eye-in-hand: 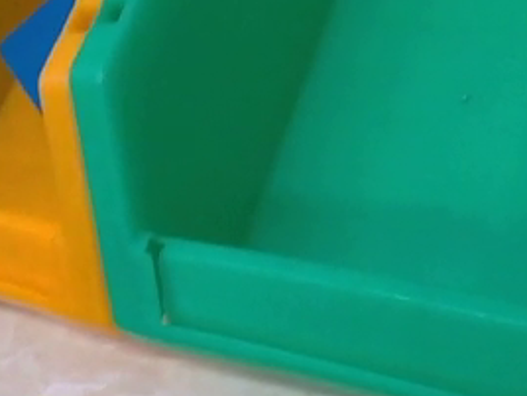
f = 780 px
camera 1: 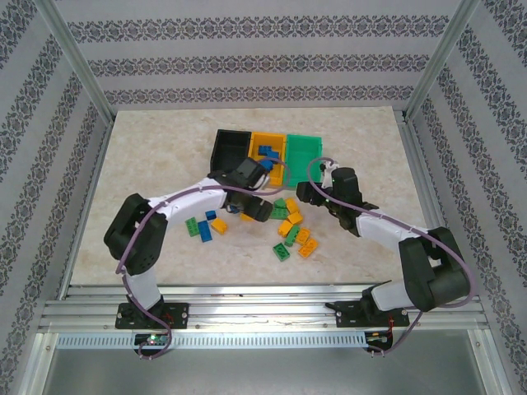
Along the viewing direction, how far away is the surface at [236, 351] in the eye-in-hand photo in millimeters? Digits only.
171

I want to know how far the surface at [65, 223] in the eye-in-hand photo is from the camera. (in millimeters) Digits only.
181

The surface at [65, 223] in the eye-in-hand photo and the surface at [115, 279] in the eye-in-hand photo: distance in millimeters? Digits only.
18

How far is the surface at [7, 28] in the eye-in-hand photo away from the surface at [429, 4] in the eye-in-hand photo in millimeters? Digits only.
154

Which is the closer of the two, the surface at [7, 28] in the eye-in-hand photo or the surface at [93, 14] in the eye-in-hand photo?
surface at [93, 14] in the eye-in-hand photo

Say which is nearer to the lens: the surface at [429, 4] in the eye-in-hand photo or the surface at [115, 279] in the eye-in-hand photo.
surface at [115, 279] in the eye-in-hand photo

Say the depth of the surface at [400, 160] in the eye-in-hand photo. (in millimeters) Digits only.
214

